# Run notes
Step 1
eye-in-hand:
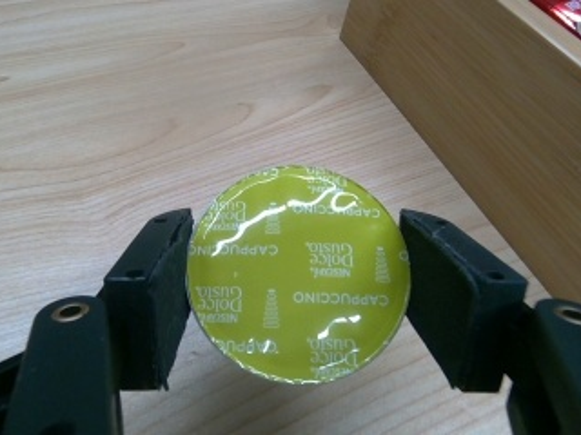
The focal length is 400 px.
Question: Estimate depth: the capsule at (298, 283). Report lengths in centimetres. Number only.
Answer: 8.0

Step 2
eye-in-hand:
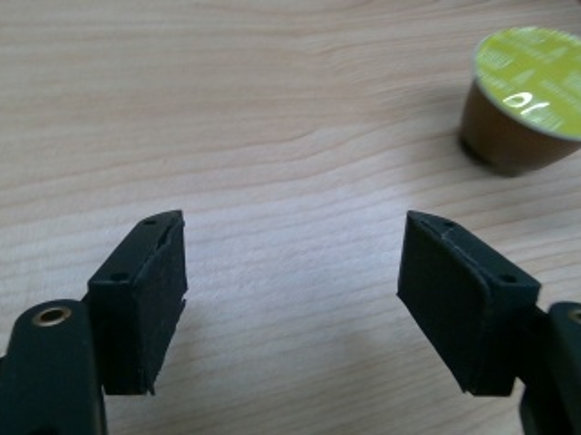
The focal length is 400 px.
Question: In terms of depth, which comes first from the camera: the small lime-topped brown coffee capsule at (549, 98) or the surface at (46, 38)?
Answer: small lime-topped brown coffee capsule at (549, 98)

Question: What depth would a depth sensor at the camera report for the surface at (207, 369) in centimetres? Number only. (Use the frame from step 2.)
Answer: 10.9

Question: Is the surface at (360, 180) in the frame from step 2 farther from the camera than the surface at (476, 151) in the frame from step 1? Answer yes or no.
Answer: no

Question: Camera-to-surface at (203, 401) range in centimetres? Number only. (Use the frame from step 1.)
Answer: 13.4

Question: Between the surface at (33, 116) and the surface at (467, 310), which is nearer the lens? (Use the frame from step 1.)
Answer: surface at (467, 310)

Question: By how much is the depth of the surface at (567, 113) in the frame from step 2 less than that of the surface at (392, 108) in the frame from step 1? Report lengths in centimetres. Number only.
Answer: 10.3

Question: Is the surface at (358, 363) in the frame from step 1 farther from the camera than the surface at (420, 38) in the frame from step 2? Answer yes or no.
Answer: no

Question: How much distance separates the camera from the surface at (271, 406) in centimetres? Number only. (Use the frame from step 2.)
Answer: 10.7

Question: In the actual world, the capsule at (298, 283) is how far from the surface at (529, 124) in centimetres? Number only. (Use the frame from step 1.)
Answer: 13.6

